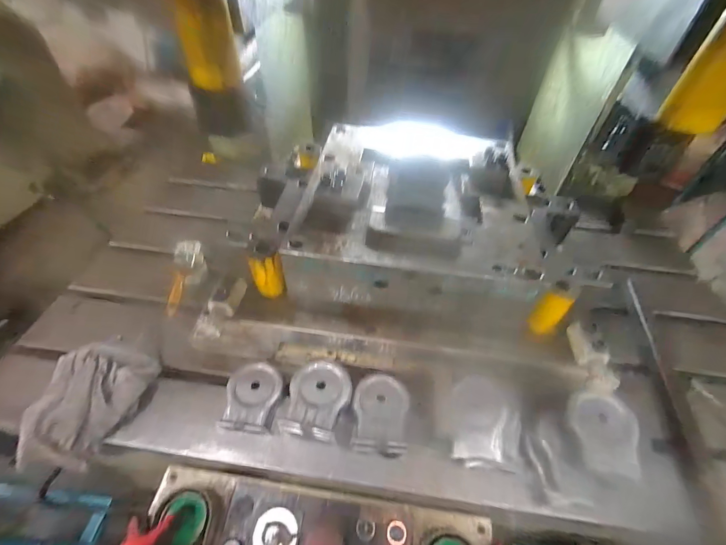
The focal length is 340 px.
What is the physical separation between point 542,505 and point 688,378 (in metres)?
0.406

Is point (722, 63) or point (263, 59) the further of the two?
point (263, 59)

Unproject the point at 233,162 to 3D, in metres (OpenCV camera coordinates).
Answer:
(-0.416, -0.352, 1.095)

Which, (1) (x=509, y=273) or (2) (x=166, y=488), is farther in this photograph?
(2) (x=166, y=488)

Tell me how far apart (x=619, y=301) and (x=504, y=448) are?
50.9cm

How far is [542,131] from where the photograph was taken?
1183 millimetres

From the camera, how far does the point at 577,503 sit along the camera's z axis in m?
0.504

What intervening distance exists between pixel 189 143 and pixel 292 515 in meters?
1.001

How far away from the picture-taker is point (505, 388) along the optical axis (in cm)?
54.1

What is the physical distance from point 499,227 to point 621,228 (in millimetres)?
679

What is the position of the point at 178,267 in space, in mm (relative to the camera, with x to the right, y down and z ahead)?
(-388, -10, 721)

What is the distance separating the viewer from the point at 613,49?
2.805 feet

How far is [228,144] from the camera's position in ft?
3.543

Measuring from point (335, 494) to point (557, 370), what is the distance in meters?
0.412

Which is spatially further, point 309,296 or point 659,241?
point 659,241

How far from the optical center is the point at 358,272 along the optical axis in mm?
505

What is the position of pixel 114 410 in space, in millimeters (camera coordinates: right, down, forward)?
(-407, 227, 560)

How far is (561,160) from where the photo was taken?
41.09 inches

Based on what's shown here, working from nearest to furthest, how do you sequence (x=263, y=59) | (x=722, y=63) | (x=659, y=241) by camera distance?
(x=722, y=63) → (x=659, y=241) → (x=263, y=59)

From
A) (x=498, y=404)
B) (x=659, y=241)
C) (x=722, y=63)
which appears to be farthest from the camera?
(x=659, y=241)

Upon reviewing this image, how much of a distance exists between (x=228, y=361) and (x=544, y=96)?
131.1cm

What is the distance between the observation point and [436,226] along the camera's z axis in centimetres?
52.6

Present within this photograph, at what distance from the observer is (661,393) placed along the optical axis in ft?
2.162
